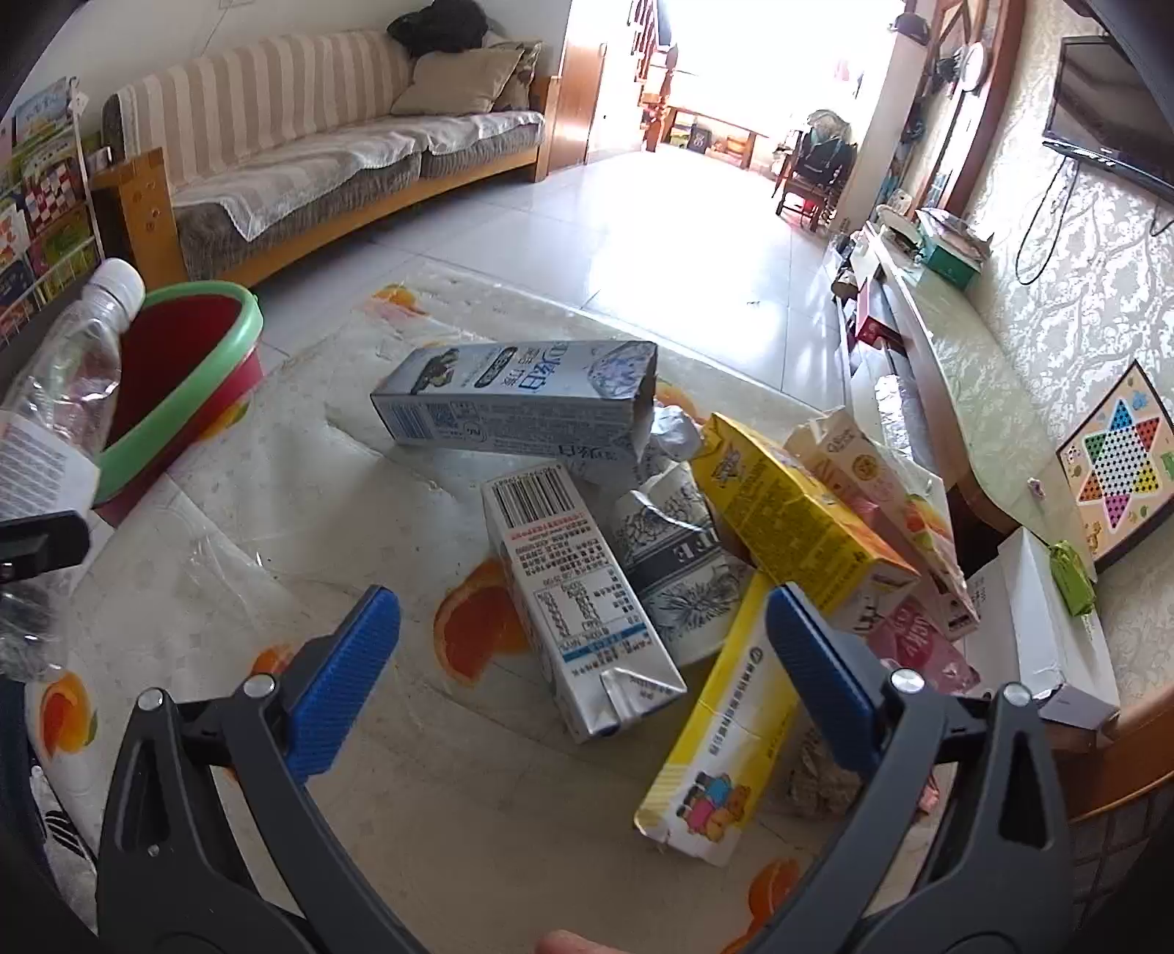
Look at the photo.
(1) Taking the bin at (213, 382) as the reference point, is the yellow box at (727, 742) to the right or to the left in the picture?
Solution: Right
(2) Horizontally in the photo, is the path from the white milk carton at (580, 595) to the bin at (213, 382) to the right or to the left?
Solution: Left
(3) If the gripper fingers can only open to 8cm, is the white milk carton at (580, 595) too wide to fit between them?
Solution: No
